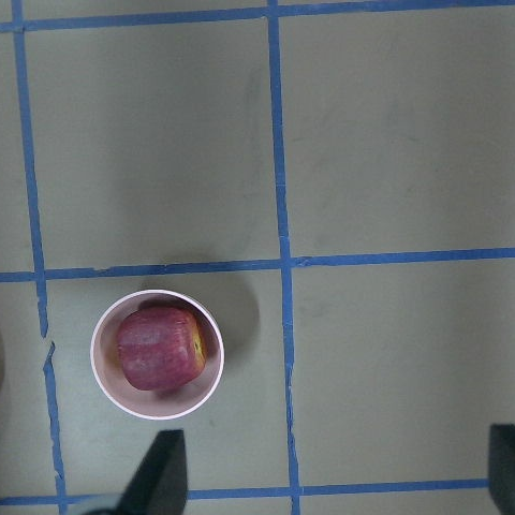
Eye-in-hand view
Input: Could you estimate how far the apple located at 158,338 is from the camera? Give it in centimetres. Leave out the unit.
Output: 43.1
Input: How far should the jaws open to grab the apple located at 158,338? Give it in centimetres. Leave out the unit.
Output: 7.1
